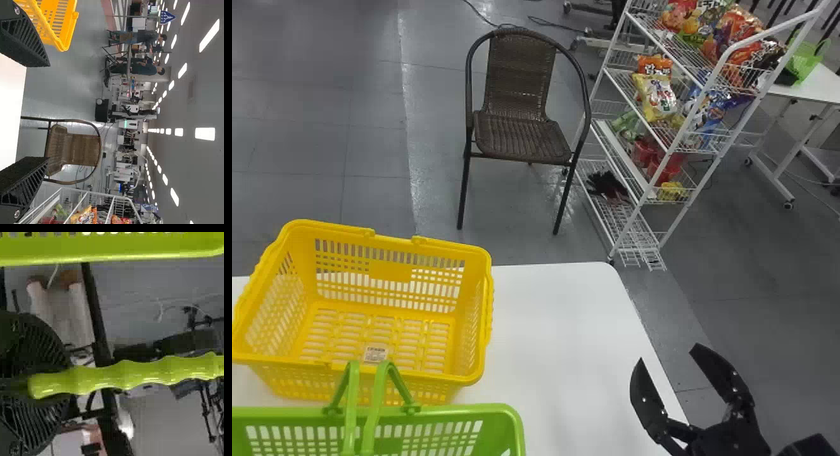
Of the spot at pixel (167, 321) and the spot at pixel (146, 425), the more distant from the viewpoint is the spot at pixel (146, 425).
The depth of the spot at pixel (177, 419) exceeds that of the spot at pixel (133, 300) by 4.4 feet.
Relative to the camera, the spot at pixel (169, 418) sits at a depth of 14.9 feet.
